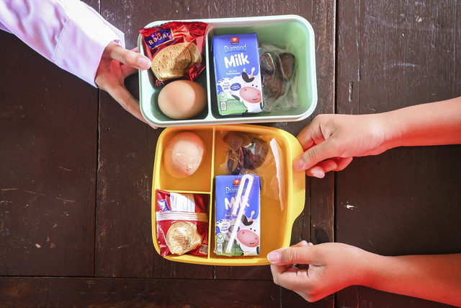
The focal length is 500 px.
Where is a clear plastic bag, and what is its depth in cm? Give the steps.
Position in the image: (278, 78)
Edge pixels: (273, 45), (282, 109)
Apparent size = sqrt((282 - 273)^2 + (109 - 45)^2) = 65 px
True size ≈ 7.1 cm
Depth = focal length * true size / apparent size = 500 * 7.1 / 65 = 54.6 cm
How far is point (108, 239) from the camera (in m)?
0.59
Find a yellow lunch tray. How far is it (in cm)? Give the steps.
Position in the image: (206, 182)
Edge pixels: (155, 154), (295, 218)
Apparent size = sqrt((295 - 155)^2 + (218 - 154)^2) = 154 px
True size ≈ 17.2 cm
Depth = focal length * true size / apparent size = 500 * 17.2 / 154 = 55.8 cm
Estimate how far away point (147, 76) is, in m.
0.53
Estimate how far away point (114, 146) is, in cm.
58.7
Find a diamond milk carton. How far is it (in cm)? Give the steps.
Position in the image: (238, 73)
Edge pixels: (234, 34), (241, 114)
Apparent size = sqrt((241 - 234)^2 + (114 - 34)^2) = 80 px
True size ≈ 8.4 cm
Depth = focal length * true size / apparent size = 500 * 8.4 / 80 = 52.5 cm
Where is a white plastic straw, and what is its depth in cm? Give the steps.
Position in the image: (240, 205)
Edge pixels: (227, 252), (248, 174)
Apparent size = sqrt((248 - 227)^2 + (252 - 174)^2) = 81 px
True size ≈ 8.7 cm
Depth = focal length * true size / apparent size = 500 * 8.7 / 81 = 53.7 cm
